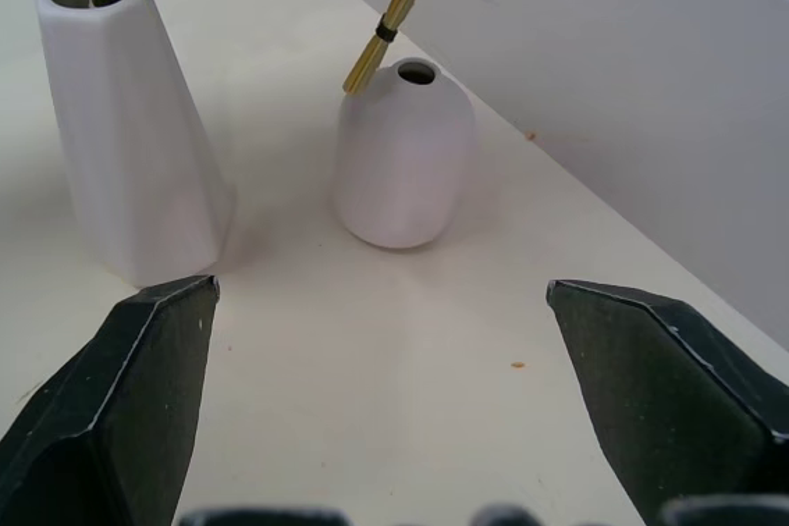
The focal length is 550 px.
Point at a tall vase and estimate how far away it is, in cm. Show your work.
Location: (150, 191)
Endpoints: (63, 151), (190, 99)
Size in pixels = √((190 - 63)² + (151 - 99)²) = 137 px
True size ≈ 5.9 cm
Distance from the camera = focal length · true size / size in pixels = 550 · 5.9 / 137 = 23.7 cm
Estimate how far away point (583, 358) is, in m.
0.091
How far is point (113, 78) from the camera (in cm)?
20.9
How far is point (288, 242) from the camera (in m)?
0.313
